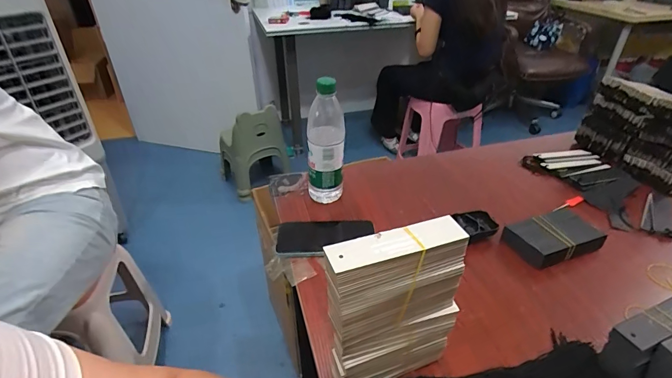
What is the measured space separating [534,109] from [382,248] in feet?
8.311

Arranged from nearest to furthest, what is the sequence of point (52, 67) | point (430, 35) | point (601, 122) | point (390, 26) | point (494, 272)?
point (494, 272), point (601, 122), point (52, 67), point (430, 35), point (390, 26)

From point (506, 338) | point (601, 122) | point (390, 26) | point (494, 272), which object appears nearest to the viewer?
point (506, 338)

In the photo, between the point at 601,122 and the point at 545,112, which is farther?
the point at 545,112

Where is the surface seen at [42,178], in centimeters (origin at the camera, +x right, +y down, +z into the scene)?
(-62.1, -2.2, 78.9)

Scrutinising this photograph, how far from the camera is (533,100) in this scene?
2409mm

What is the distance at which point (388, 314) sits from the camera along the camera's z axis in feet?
1.149

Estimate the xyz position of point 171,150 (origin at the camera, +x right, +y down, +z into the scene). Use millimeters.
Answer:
(-1026, -240, 2329)

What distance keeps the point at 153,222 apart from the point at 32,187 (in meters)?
1.101

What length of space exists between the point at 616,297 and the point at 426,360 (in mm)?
314

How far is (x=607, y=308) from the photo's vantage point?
0.519 m

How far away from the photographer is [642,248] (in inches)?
23.65

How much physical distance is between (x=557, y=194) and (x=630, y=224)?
0.444ft

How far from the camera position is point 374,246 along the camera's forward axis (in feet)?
1.050

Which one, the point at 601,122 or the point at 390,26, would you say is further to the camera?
the point at 390,26

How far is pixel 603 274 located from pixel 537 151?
35.8 cm

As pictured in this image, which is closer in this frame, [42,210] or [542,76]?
[42,210]

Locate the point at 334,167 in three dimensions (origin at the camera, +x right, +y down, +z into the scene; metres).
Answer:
(-0.002, -0.037, 0.650)

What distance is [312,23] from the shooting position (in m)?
1.726

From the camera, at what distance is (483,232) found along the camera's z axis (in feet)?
2.002

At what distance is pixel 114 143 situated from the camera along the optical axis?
2.323 metres

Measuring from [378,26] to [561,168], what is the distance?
1.326 m

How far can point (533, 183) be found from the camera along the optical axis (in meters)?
0.773
